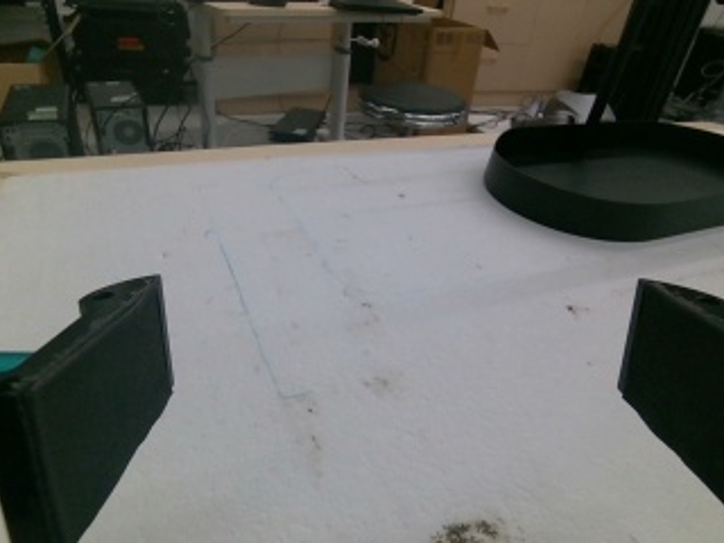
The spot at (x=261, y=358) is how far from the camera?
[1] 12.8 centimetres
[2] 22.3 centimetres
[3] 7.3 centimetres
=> [2] 22.3 centimetres
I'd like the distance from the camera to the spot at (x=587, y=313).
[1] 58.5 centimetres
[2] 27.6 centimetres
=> [2] 27.6 centimetres
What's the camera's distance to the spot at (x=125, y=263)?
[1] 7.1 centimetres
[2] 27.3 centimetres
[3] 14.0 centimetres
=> [2] 27.3 centimetres
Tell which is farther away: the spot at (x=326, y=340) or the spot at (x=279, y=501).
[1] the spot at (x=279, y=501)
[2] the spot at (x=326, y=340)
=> [2] the spot at (x=326, y=340)
